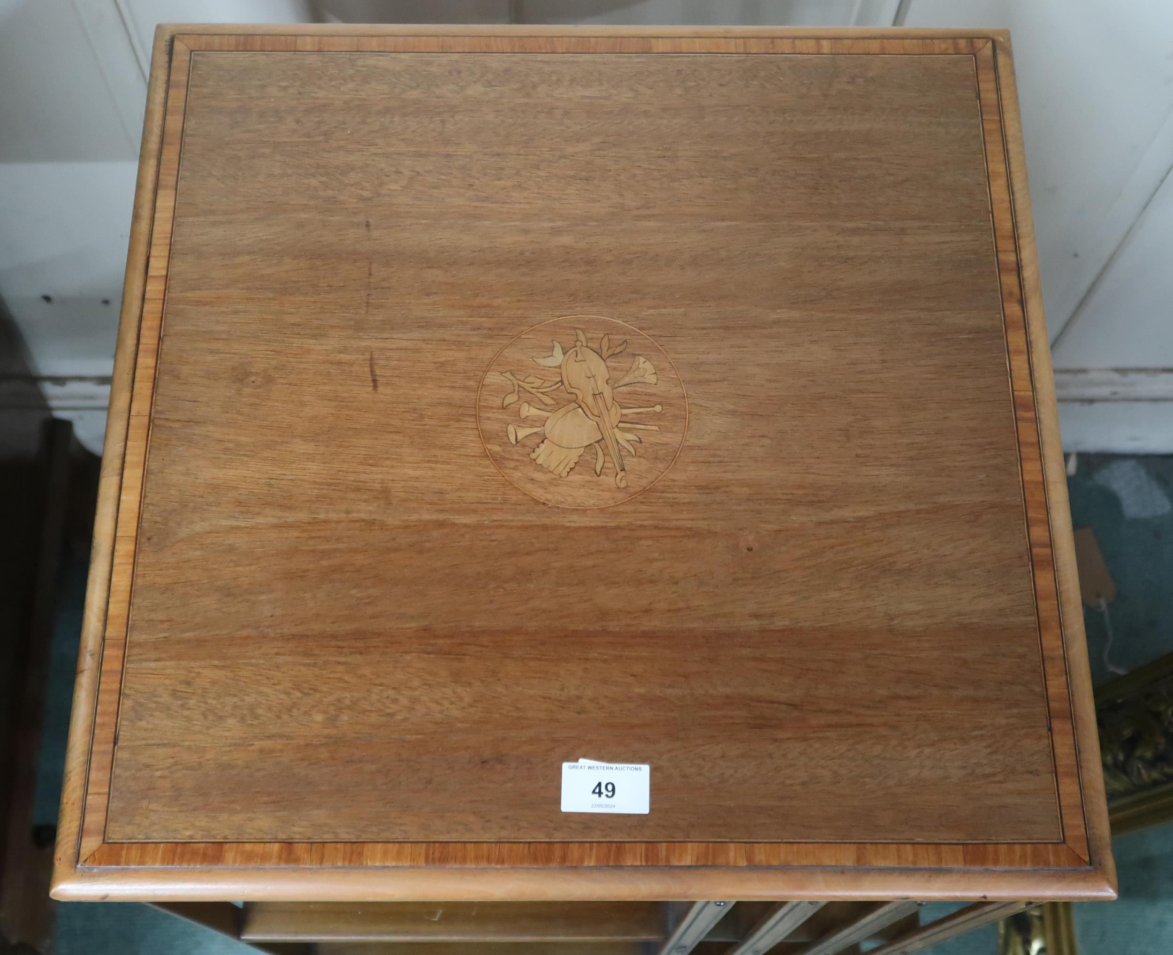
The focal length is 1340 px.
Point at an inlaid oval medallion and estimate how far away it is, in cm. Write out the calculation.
Pixel: (582, 412)
Endpoints: (476, 407), (688, 414)
Span in pixels = √((688 - 476)² + (414 - 407)²) = 212 px
True span ≈ 10.0 cm
Distance = focal length · true span / span in pixels = 1340 · 10.0 / 212 = 63.2 cm
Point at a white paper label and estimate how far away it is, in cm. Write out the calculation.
Pixel: (605, 787)
Endpoints: (562, 785), (650, 789)
Span in pixels = √((650 - 562)² + (789 - 785)²) = 88 px
True span ≈ 3.9 cm
Distance = focal length · true span / span in pixels = 1340 · 3.9 / 88 = 59.4 cm
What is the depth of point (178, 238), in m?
0.66
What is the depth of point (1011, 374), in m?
0.65
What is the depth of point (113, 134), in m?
0.88
